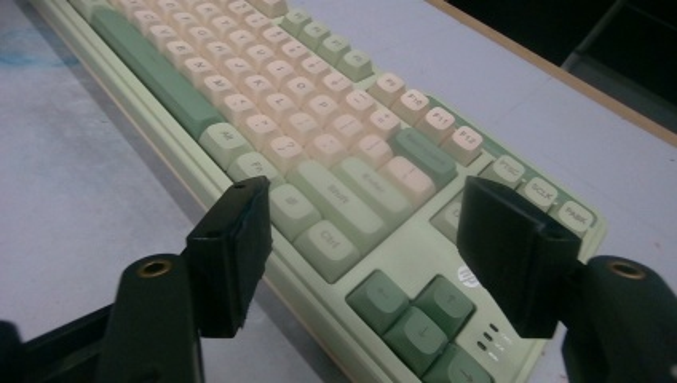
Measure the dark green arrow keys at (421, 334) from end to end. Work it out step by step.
Actual size ≈ 1.6 cm
Endpoints: (402, 354), (434, 323)
Size in pixels = √((434 − 402)² + (354 − 323)²) = 45 px
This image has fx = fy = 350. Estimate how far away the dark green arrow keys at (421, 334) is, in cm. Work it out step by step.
Distance = focal length × actual size / size in pixels = 350 × 1.6 / 45 = 12.4 cm
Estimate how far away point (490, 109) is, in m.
0.296
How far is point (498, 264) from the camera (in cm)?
8.6
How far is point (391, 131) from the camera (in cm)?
18.7
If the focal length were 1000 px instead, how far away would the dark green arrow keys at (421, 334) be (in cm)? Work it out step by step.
Distance = focal length × actual size / size in pixels = 1000 × 1.6 / 45 = 35.6 cm
